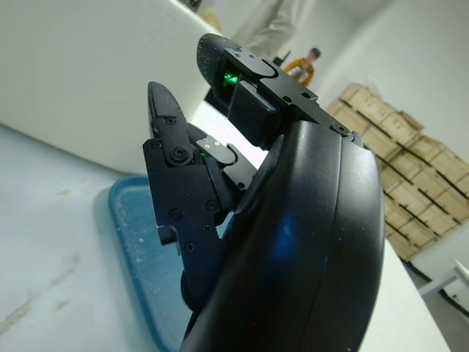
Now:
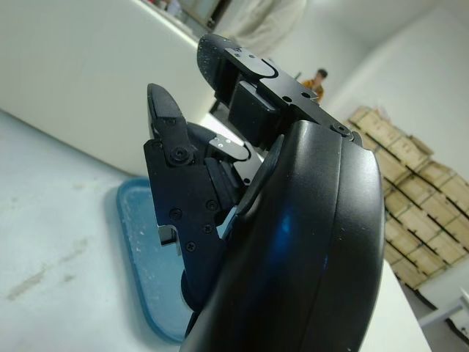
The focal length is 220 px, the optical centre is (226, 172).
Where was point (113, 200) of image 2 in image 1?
[105, 205]
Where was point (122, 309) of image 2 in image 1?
[127, 332]
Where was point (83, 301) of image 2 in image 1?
[80, 329]
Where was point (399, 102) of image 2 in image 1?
[390, 77]
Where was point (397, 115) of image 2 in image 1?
[388, 91]
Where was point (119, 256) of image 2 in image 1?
[118, 270]
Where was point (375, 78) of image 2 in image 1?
[365, 53]
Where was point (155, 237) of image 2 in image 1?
[156, 242]
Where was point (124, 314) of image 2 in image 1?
[129, 338]
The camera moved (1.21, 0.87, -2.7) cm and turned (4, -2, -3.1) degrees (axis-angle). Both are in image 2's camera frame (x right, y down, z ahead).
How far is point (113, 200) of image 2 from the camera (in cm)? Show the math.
Match in image 1: (105, 205)
Lens distortion: small
With the camera's turn undone = (105, 205) rotated by (-4, 2, 3.1) degrees = (111, 214)
Shift in y = 214 - 200 = 14 px
Pixels from centre = 214 - 172 = 42 px
Depth = (focal length * move down - pixels from centre * move ahead) / shift = (220 * 0.87 - 42 * (-2.7)) / 14 = (191.4 - (-113.4)) / 14 = 304.8 / 14 = 21.8 cm
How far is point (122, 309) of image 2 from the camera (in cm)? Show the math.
Match in image 1: (127, 332)
Lens distortion: small
With the camera's turn undone = (127, 332) rotated by (-4, 2, 3.1) degrees = (122, 348)
Shift in y = 348 - 309 = 39 px
Pixels from centre = 348 - 172 = 176 px
Depth = (focal length * move down - pixels from centre * move ahead) / shift = (220 * 0.87 - 176 * (-2.7)) / 39 = (191.4 - (-475.2)) / 39 = 666.6 / 39 = 17.1 cm
